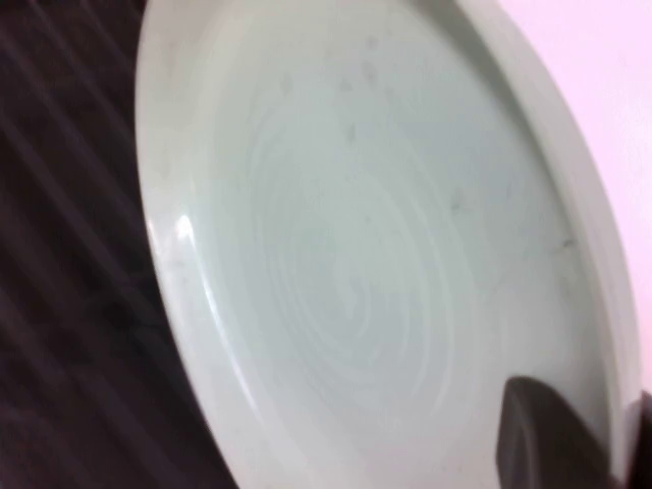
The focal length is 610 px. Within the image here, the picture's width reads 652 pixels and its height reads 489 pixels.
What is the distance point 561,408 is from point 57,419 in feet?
1.031

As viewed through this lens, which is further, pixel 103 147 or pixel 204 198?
pixel 103 147

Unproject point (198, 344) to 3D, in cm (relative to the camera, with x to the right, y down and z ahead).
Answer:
(-4.5, 3.5, 23.1)

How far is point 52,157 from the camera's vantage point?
15.83 inches

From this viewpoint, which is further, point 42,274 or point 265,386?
point 42,274

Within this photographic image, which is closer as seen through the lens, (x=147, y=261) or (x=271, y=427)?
(x=271, y=427)

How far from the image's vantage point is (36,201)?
387 mm

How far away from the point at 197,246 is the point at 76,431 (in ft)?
0.592

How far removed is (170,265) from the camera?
0.744 ft

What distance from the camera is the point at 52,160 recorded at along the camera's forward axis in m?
0.401

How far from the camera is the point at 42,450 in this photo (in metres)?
0.336

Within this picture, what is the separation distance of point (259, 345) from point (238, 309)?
16 millimetres

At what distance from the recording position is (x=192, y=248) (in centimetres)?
22.8

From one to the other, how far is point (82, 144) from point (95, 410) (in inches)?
6.89

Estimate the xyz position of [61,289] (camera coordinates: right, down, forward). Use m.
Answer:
(-0.154, 0.023, 0.372)

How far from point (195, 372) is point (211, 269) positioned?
0.127ft

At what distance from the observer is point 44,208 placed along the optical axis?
38.7 cm

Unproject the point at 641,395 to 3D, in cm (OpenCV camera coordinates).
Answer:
(5.3, 2.4, 10.2)

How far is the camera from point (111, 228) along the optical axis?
0.398 meters

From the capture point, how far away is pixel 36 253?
0.375 m

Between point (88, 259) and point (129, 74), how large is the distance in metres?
0.145
